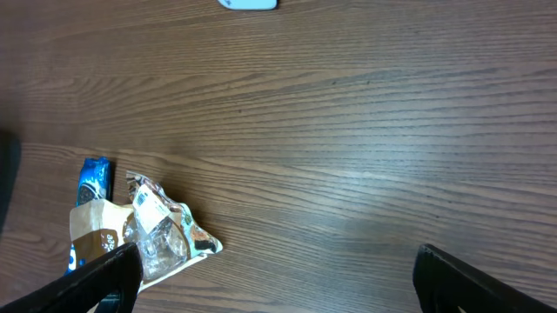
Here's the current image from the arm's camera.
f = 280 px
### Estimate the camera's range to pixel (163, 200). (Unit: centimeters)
~35 cm

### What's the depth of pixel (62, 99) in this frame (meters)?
~0.51 m

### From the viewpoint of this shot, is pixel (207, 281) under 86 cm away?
yes

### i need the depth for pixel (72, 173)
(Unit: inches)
~19 in

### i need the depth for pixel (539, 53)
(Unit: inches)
~11 in

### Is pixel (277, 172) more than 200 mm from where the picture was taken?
yes

